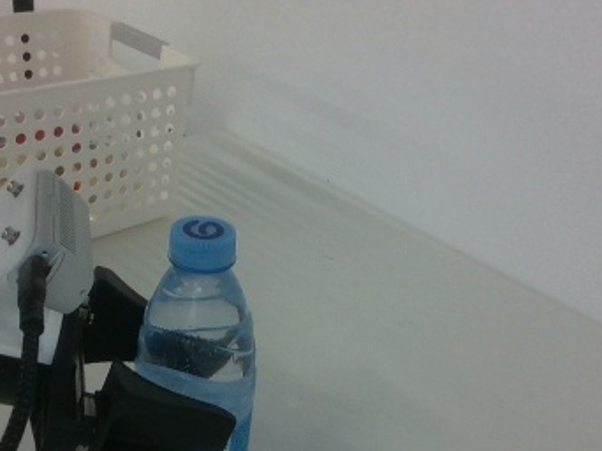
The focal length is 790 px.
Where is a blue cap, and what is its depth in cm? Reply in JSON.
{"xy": [203, 236], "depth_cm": 35.8}
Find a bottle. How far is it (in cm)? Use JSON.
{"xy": [196, 360], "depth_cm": 37.3}
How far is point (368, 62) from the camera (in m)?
0.77
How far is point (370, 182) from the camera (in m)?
0.82
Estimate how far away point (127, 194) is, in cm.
68.7
